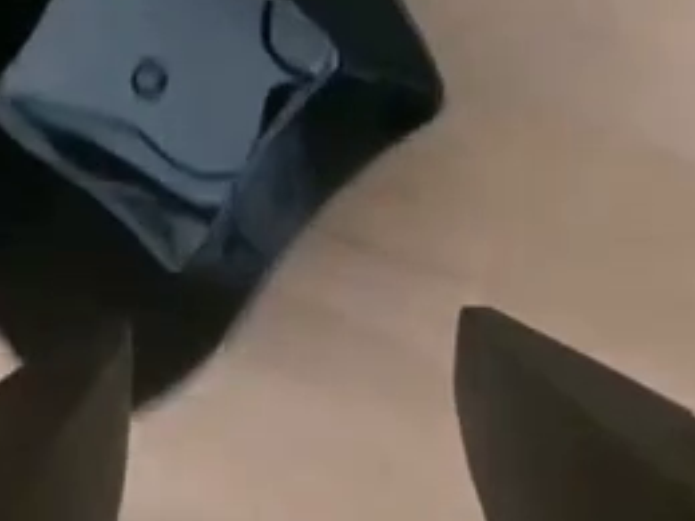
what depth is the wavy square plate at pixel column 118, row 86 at approx. 0.156 metres
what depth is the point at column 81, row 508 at approx. 0.080 metres
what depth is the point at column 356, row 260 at approx. 0.159 metres
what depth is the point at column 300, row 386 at approx. 0.167 metres
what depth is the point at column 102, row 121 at approx. 0.159 metres
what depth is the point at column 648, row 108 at approx. 0.144 metres
